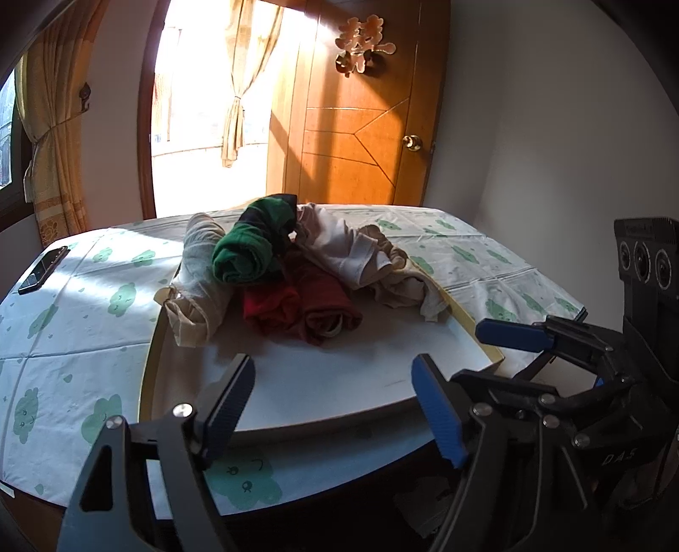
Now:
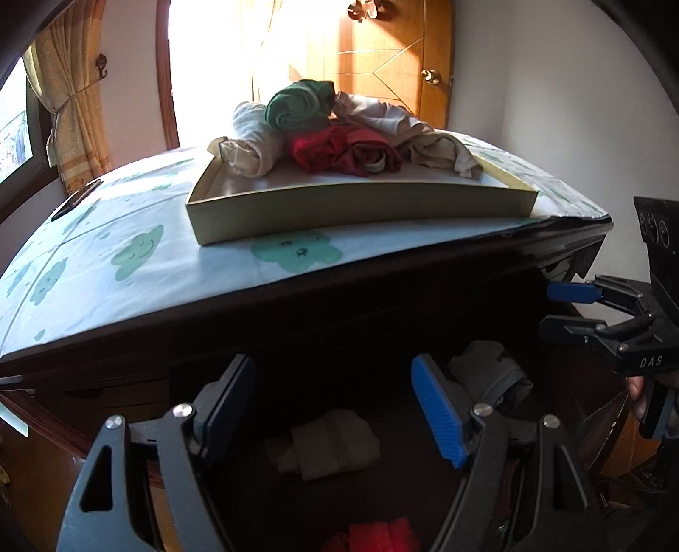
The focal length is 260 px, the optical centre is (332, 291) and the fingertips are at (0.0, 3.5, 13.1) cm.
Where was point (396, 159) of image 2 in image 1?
[355, 316]
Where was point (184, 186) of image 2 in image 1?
[138, 323]
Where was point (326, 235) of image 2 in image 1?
[269, 461]
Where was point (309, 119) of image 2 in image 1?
[259, 278]
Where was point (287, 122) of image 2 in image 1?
[235, 280]
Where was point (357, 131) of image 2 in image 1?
[315, 287]
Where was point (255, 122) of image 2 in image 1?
[203, 264]
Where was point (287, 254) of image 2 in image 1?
[235, 486]
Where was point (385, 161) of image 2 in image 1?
[341, 325]
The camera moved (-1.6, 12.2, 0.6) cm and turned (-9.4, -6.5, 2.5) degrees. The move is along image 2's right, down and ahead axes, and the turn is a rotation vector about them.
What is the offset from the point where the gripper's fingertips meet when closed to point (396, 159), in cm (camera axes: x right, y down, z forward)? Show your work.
In image 1: (355, 316)
Lens distortion: too large to triangulate
Depth ≈ 24.4 cm
Right of the camera ≈ 6.7 cm
Down from the camera ≈ -14.0 cm
From the fingertips = (right, down, depth) - fingertips = (6.7, -14.0, 24.4) - (0.0, 3.5, 13.1) = (6.7, -17.5, 11.3) cm
Between the fingers? no
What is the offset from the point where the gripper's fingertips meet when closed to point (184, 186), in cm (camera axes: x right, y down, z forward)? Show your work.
In image 1: (138, 323)
Lens distortion: too large to triangulate
Depth ≈ 23.7 cm
Right of the camera ≈ -16.3 cm
Down from the camera ≈ -11.6 cm
From the fingertips = (right, down, depth) - fingertips = (-16.3, -11.6, 23.7) - (0.0, 3.5, 13.1) = (-16.3, -15.1, 10.6) cm
Between the fingers? no
